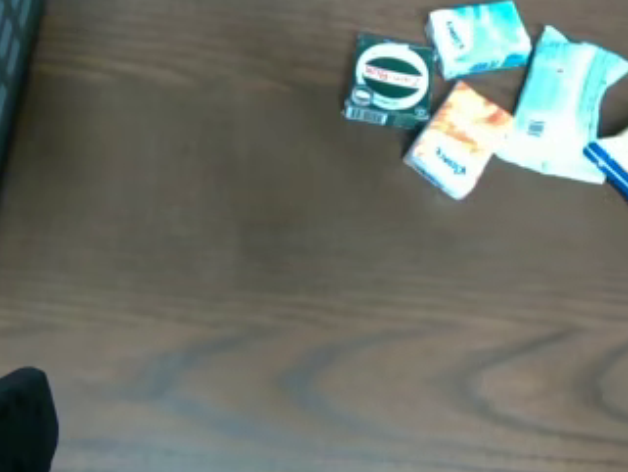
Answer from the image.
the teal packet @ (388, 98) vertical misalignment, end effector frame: 8.1 cm down
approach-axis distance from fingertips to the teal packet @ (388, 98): 38.2 cm
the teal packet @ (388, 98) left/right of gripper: right
